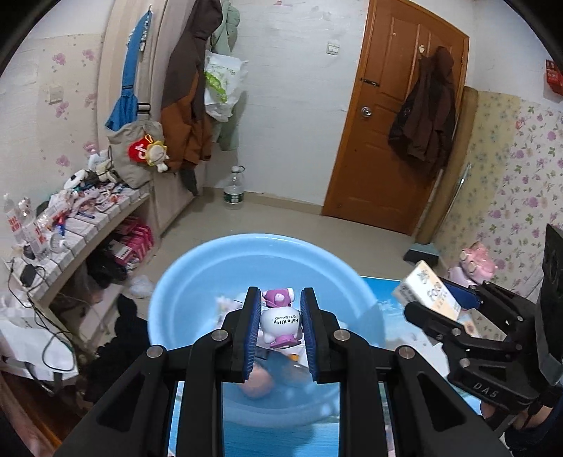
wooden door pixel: (371,152)
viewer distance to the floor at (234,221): 1.5 m
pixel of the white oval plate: no white oval plate in view
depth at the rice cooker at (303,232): not visible
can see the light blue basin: yes
